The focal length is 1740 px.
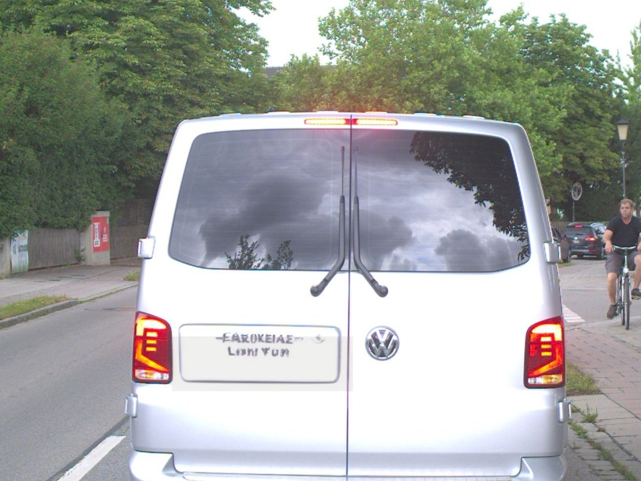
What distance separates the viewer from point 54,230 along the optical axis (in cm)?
4391

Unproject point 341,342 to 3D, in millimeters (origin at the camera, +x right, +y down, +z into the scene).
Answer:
(84, 402, 6865)

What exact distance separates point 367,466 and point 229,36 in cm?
4990

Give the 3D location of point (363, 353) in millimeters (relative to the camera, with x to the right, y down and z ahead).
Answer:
(169, 439, 6813)

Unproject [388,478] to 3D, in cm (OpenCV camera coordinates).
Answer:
(27, 93, 682)

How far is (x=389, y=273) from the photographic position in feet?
22.6

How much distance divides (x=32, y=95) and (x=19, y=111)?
55cm

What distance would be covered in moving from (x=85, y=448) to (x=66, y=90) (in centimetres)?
2926

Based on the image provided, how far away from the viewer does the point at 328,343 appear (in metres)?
6.98

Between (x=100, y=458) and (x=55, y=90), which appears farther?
(x=55, y=90)

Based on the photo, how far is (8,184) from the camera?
39.7 m

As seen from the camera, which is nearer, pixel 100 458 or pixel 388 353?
pixel 388 353

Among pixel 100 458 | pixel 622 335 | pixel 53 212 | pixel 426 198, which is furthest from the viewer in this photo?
pixel 53 212

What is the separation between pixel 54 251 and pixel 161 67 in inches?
385

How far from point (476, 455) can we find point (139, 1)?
152ft

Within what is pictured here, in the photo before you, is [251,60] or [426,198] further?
[251,60]

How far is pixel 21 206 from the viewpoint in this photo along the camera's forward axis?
3978cm

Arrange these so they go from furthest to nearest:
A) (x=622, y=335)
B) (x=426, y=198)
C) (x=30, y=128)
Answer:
(x=30, y=128), (x=622, y=335), (x=426, y=198)

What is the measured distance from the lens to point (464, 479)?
684cm

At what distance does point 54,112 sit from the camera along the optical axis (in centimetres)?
3966

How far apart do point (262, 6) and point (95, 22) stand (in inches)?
318

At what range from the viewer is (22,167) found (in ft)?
130

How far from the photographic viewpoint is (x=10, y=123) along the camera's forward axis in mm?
38890
